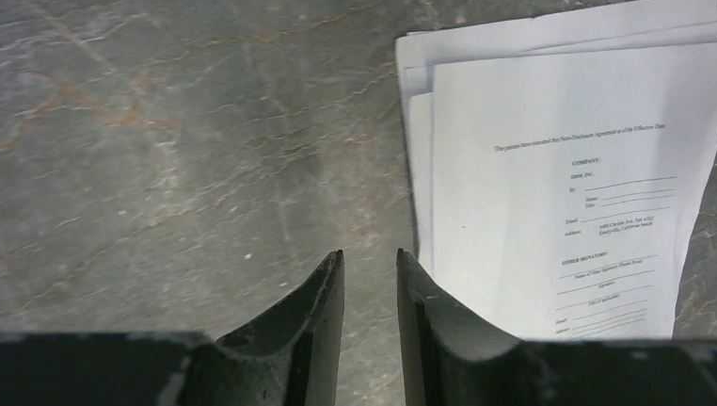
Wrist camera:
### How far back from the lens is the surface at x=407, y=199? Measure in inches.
Close to 9.1 inches.

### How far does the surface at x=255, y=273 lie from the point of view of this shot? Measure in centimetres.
Depth: 22.4 centimetres.

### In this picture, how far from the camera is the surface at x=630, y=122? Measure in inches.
Around 9.9 inches.

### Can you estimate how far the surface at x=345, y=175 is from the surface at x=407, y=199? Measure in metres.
Looks like 0.039 metres.

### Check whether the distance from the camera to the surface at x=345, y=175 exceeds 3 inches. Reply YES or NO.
YES

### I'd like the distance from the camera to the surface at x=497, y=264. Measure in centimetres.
26.1 centimetres, roughly.

